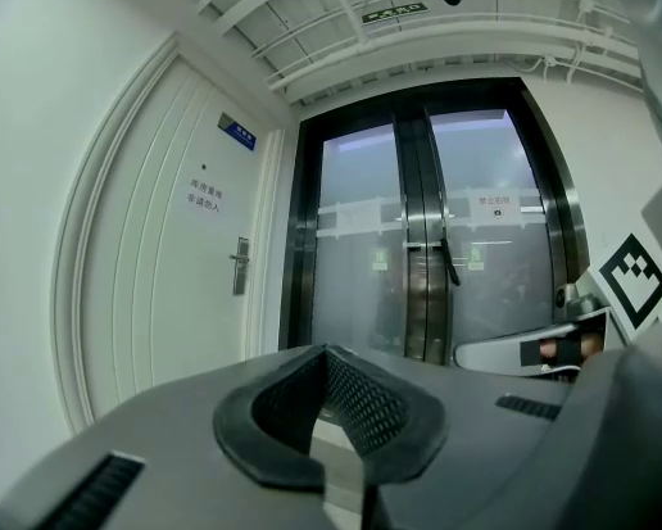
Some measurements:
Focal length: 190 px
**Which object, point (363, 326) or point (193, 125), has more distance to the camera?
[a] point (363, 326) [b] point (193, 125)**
a

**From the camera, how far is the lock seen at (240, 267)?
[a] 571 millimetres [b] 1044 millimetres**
b

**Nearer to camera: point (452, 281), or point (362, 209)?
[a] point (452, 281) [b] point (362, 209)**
a

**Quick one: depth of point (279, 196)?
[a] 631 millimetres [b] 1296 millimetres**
b

